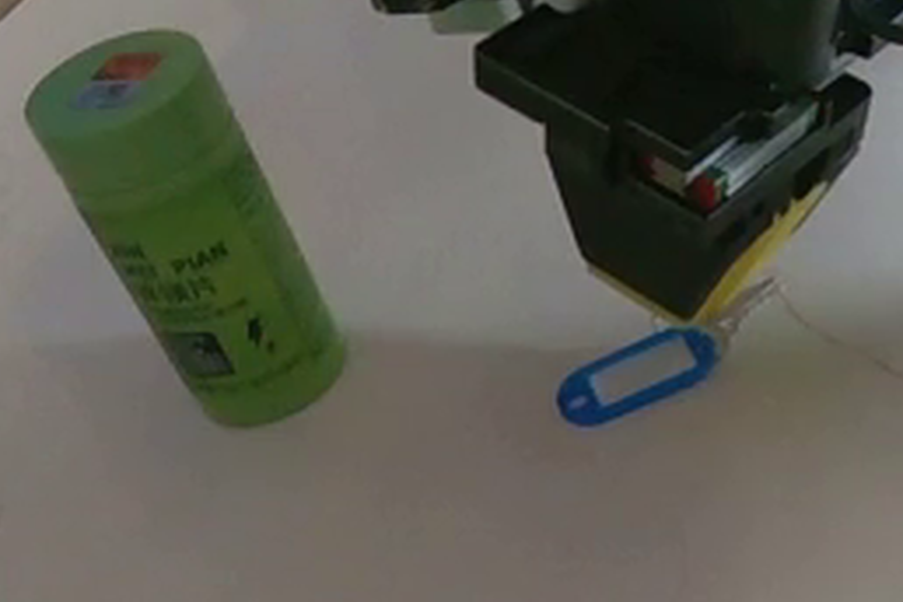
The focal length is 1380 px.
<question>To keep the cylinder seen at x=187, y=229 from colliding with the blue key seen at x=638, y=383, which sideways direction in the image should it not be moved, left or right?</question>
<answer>Right.</answer>
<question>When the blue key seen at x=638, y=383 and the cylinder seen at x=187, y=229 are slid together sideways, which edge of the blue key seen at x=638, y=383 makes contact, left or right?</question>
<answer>Left.</answer>
